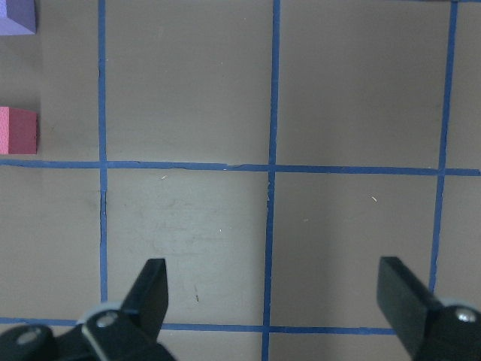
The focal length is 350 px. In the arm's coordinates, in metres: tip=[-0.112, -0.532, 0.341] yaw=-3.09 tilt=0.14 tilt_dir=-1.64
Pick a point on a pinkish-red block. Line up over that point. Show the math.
Pinkish-red block: at (17, 122)
Going straight down, the gripper lands at: (256, 190)
Error right in the image ≈ -0.311 m
Error up in the image ≈ 0.097 m
Image right, in the arm's axes = (cos(yaw), sin(yaw)) = (cos(-3.09), sin(-3.09)) = (-0.999, -0.052)
Image up, in the arm's axes = (-sin(yaw), cos(yaw)) = (0.052, -0.999)
Move = error right × image right + error up × image up = -0.311 × (-0.999, -0.052) + 0.097 × (0.052, -0.999) = (0.316, -0.081) m
New position = tip + move = (-0.112, -0.532) + (0.316, -0.081) = (0.204, -0.613) m
Length of the move = √(0.316² + (-0.081)²) = 0.326 m
Already lined up (within 0.02 m)? 0.326 ≥ 0.02, so no
